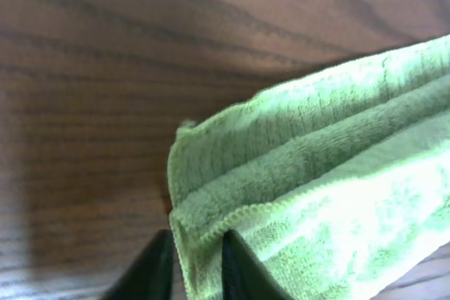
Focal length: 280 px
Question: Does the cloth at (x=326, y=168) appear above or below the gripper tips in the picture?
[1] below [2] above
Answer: 2

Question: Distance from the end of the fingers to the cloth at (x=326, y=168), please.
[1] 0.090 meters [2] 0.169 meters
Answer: 1

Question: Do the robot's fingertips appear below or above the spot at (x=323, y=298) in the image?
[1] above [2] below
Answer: 1

